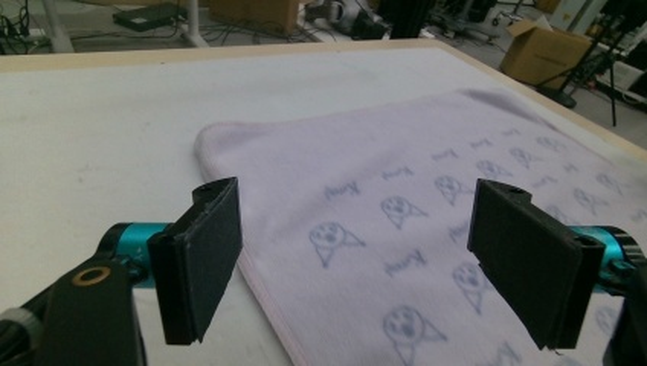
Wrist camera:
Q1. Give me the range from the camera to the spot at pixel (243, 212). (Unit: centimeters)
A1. 18.8 centimeters or so.

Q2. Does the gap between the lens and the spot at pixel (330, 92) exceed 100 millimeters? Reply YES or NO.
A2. YES.

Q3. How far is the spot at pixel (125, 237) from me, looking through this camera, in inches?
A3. Close to 2.9 inches.

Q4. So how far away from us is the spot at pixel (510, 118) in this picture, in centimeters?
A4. The spot at pixel (510, 118) sits about 36.4 centimeters away.

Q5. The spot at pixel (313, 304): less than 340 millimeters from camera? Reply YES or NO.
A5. YES.

